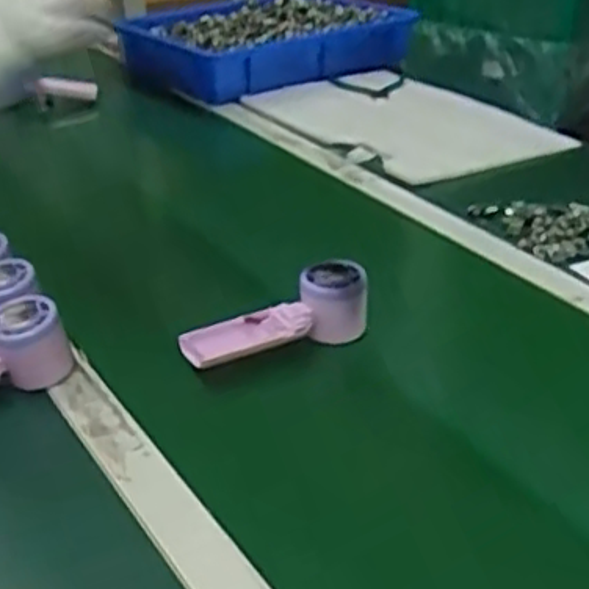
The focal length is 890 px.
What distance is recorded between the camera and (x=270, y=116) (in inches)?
50.80

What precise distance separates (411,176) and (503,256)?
259mm

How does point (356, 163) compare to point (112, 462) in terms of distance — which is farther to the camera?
point (356, 163)

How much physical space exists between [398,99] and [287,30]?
267 millimetres

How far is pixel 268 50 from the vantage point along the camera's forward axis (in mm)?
1421

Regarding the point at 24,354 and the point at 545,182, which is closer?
the point at 24,354

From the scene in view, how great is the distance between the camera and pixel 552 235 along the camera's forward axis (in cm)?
92.1

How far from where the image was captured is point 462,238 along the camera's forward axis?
0.92 metres

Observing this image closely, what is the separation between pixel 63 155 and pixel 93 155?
5.2cm

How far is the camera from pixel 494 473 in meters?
0.78

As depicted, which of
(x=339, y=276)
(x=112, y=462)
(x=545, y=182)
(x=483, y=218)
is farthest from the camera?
(x=545, y=182)

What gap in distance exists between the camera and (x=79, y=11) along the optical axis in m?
0.77

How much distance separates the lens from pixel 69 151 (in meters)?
1.48

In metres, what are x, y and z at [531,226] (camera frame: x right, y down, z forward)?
(0.248, -0.071, 0.938)

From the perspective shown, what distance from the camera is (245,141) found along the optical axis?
1.16 metres

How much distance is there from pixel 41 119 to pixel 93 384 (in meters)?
0.83

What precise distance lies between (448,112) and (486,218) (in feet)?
1.32

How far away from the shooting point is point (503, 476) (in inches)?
30.82

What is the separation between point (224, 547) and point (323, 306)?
0.847 ft

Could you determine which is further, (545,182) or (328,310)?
(545,182)

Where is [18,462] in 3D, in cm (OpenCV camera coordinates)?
(-19.0, 11.6, 60.5)

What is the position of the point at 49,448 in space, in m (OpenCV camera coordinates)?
(-0.171, 0.108, 0.615)

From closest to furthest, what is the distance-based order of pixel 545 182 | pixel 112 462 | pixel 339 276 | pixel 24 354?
pixel 112 462
pixel 24 354
pixel 339 276
pixel 545 182
